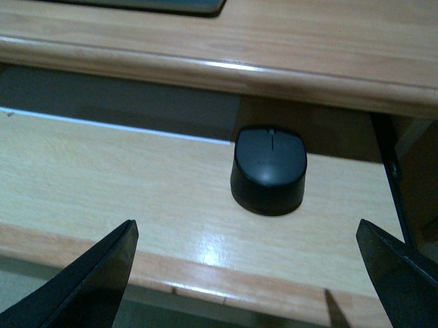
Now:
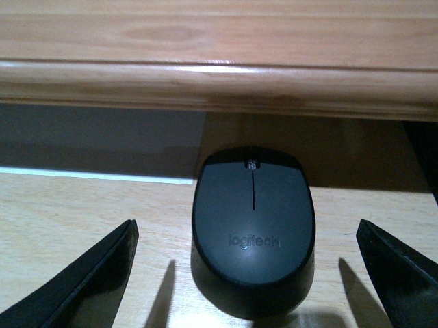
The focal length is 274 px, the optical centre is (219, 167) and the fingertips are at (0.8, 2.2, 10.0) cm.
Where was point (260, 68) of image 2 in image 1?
[284, 71]
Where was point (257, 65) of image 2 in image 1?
[283, 69]
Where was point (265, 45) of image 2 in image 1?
[288, 59]
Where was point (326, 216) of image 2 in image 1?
[315, 169]
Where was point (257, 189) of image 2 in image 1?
[274, 142]
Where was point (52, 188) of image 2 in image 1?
[136, 138]
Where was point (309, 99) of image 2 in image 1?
[311, 90]
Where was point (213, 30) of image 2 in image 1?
[259, 49]
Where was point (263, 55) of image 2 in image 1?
[286, 64]
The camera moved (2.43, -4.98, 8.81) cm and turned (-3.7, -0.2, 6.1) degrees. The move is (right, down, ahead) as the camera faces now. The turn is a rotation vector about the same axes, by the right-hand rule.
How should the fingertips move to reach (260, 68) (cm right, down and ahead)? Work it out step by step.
In image 1: (284, 71)
Lens distortion: small, but the point shifts too little to triangulate reliably
Depth by eye ≈ 10.4 cm
Right of the camera = (x - centre x) · depth / focal length = (260 - 219) · 10.4 / 274 = 1.6 cm
Down from the camera = (y - centre y) · depth / focal length = (68 - 167) · 10.4 / 274 = -3.8 cm
From the fingertips = (right, down, depth) - fingertips = (1.6, -3.8, 10.4) - (0.8, 2.2, 10.0) = (0.8, -6.0, 0.4) cm
Between the fingers? no
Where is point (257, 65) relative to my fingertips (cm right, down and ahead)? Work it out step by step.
In image 1: (283, 69)
Lens distortion: small, but the point shifts too little to triangulate reliably
Depth by eye ≈ 10.5 cm
Right of the camera = (x - centre x) · depth / focal length = (257 - 219) · 10.5 / 274 = 1.5 cm
Down from the camera = (y - centre y) · depth / focal length = (65 - 167) · 10.5 / 274 = -3.9 cm
From the fingertips = (right, down, depth) - fingertips = (1.5, -3.9, 10.5) - (0.8, 2.2, 10.0) = (0.7, -6.1, 0.5) cm
Between the fingers? no
